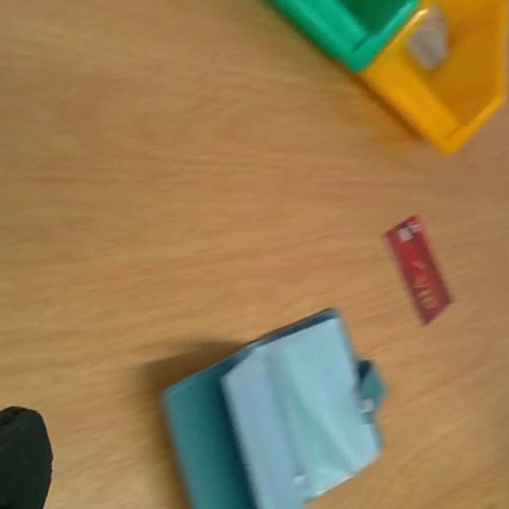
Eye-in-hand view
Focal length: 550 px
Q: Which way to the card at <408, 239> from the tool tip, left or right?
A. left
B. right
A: B
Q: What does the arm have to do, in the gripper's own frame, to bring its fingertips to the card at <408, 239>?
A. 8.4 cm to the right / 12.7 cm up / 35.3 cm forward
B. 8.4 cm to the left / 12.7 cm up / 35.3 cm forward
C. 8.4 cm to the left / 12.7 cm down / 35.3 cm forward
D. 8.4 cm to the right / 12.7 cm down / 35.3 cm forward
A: D
